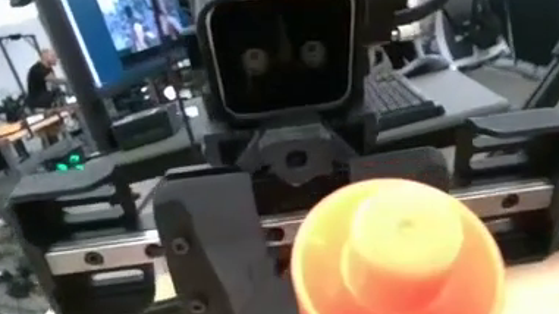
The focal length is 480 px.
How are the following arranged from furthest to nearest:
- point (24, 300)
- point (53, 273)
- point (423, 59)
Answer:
1. point (24, 300)
2. point (423, 59)
3. point (53, 273)

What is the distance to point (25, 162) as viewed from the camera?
467.5cm

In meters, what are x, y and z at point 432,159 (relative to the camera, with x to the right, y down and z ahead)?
(0.047, 0.001, 0.144)

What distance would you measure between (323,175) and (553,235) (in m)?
0.086

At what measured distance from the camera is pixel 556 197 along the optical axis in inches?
6.24

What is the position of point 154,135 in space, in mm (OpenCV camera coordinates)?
(-237, -39, 916)

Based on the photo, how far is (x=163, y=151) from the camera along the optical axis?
87.5cm

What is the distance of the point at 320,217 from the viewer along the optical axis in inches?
2.14

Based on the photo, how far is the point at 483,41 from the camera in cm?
326.0

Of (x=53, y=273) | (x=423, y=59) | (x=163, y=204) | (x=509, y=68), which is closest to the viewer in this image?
(x=163, y=204)

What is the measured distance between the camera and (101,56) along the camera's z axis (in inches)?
34.74

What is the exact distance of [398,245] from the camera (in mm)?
46

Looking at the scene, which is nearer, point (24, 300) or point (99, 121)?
point (99, 121)

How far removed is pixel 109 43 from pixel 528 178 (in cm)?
88.0

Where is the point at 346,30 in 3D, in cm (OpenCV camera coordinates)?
(2.1, -4.0, 15.4)

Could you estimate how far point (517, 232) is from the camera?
0.576 ft

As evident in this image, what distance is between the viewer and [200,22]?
0.146 meters

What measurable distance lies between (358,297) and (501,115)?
0.425 ft

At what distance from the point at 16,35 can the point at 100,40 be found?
491.5 centimetres

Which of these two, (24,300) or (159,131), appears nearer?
(159,131)

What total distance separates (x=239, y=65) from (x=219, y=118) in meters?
0.020
